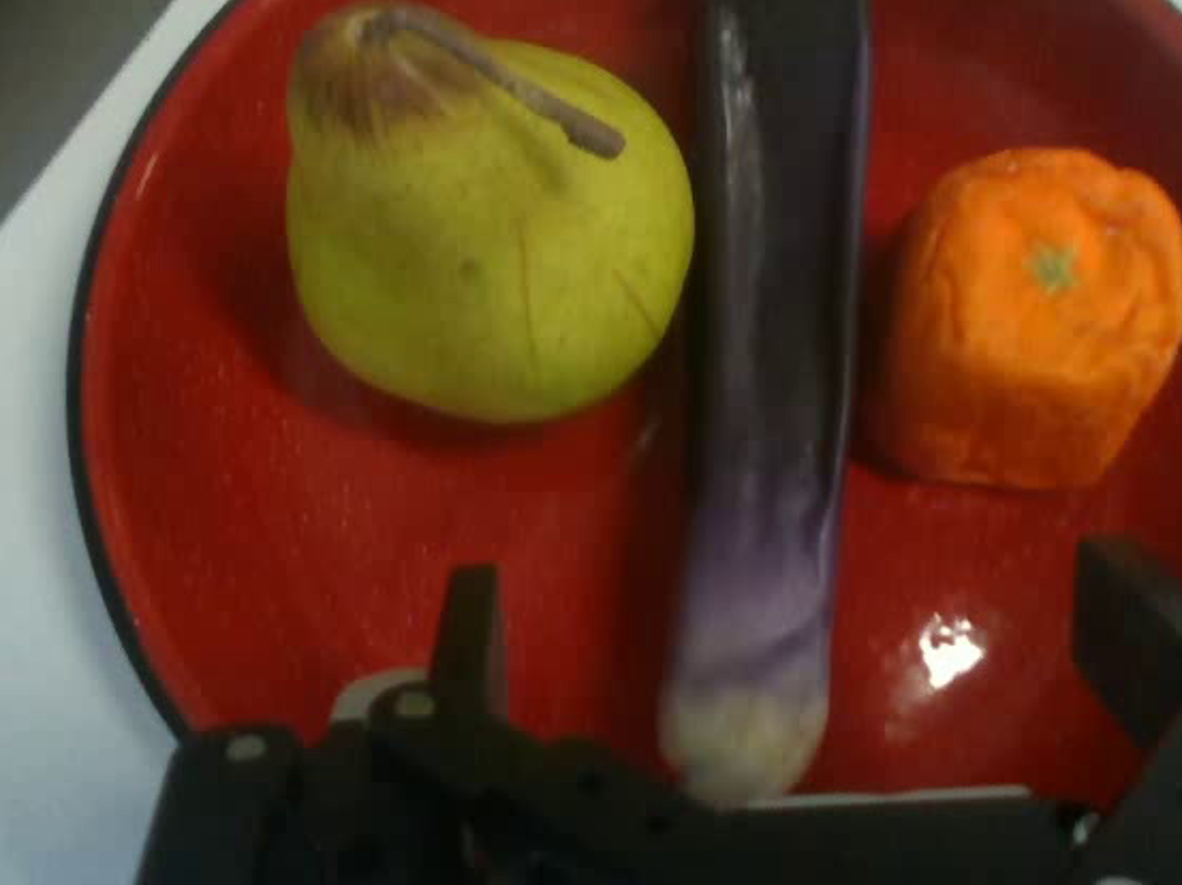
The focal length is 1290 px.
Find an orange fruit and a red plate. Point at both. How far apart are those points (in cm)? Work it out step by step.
Orange fruit: at (1029, 317), depth ≈ 23.2 cm
Red plate: at (263, 501), depth ≈ 26.5 cm
Offset in the image plane ≈ 14.8 cm
Depth offset = 26.5 - 23.2 = 3.3 cm
Total distance = sqrt(offset in the image plane^2 + depth offset^2) = sqrt(14.8^2 + 3.3^2) = 15.2 cm
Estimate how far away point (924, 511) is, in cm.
26.8
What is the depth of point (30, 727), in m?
0.254
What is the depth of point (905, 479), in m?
0.271
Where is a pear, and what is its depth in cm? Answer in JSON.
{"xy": [477, 221], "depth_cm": 21.3}
